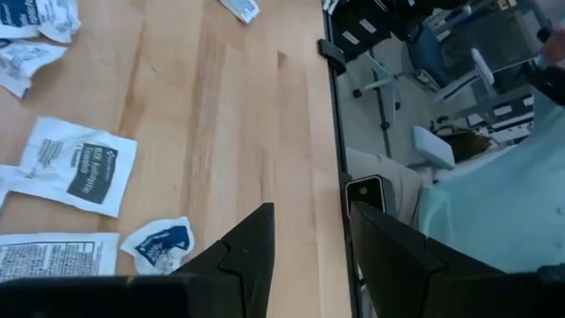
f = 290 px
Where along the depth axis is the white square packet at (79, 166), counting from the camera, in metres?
Approximately 0.165 metres.
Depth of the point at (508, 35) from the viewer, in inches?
Around 80.5 inches.
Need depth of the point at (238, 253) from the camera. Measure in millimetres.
That's 67 millimetres.
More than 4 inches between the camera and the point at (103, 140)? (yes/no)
yes
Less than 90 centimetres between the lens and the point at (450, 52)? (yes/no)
no
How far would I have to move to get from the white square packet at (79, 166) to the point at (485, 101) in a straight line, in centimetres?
It comes to 278.6 centimetres.
